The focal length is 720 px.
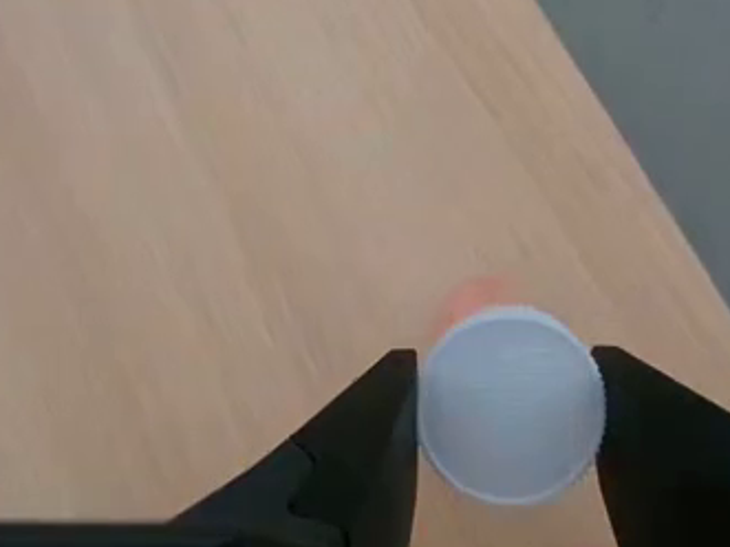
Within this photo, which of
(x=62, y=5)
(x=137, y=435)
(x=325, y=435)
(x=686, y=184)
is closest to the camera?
(x=325, y=435)

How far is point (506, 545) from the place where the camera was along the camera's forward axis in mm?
147

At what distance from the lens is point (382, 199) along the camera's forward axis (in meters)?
0.165

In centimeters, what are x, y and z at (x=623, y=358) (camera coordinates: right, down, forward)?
(3.6, 1.2, 9.8)

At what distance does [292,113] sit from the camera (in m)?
0.172

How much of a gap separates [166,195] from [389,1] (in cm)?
7.2

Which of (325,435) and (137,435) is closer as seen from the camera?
(325,435)

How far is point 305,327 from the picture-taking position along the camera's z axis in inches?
6.30

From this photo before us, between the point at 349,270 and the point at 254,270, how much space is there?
0.021 m

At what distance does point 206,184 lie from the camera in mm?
169

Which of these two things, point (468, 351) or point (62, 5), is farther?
point (62, 5)

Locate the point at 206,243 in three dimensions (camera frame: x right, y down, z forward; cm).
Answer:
(-3.5, -0.7, 16.6)

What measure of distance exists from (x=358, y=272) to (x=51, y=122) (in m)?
0.081

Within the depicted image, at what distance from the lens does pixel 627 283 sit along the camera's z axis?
0.157m

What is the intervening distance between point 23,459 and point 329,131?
0.097 m

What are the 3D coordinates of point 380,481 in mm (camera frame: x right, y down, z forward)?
(2, 21, 72)

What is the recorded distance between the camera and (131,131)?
0.173 m

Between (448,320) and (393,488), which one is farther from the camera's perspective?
(448,320)

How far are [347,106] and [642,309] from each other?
0.273ft

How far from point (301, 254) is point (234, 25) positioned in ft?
0.200

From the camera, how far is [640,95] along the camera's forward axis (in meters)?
1.237

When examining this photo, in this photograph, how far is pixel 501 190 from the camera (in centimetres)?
16.4

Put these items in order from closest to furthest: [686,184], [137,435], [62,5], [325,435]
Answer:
1. [325,435]
2. [137,435]
3. [62,5]
4. [686,184]
